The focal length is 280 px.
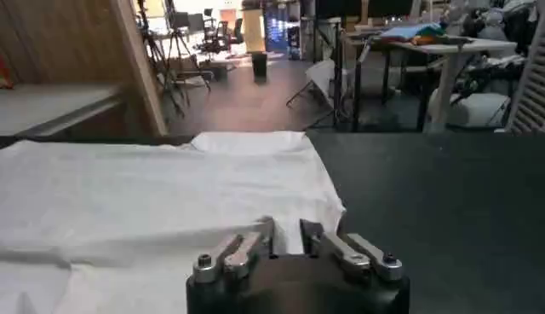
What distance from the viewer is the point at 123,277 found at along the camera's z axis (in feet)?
0.771

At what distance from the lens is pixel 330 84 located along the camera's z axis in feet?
11.101

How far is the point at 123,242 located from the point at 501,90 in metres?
3.284

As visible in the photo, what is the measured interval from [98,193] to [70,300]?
170 millimetres

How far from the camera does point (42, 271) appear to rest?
0.253 meters

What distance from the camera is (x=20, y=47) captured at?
50.26 inches

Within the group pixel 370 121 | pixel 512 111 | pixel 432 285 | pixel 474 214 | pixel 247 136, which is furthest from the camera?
pixel 370 121

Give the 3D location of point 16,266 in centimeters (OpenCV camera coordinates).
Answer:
(-24.7, 10.1, 26.4)

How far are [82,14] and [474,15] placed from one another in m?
2.743

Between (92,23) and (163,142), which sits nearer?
(163,142)

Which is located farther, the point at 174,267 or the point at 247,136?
the point at 247,136

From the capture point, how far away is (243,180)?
0.367 m

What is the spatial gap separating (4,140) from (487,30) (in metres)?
2.801

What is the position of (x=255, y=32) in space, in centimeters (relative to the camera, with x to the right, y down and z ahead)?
(-41.2, -279.9, 608.0)

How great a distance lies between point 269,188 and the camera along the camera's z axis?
34.5 cm

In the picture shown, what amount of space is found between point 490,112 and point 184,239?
297.6 cm

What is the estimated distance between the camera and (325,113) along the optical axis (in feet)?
10.298

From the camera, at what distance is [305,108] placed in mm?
3408

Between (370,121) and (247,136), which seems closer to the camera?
(247,136)

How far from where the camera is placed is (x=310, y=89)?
4064 millimetres

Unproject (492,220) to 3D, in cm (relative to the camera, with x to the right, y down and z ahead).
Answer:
(21.1, 5.8, 26.6)

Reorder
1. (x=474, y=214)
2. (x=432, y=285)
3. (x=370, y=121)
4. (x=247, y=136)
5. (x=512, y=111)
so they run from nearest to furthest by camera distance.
(x=432, y=285) → (x=474, y=214) → (x=247, y=136) → (x=512, y=111) → (x=370, y=121)

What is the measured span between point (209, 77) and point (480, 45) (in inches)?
186.84
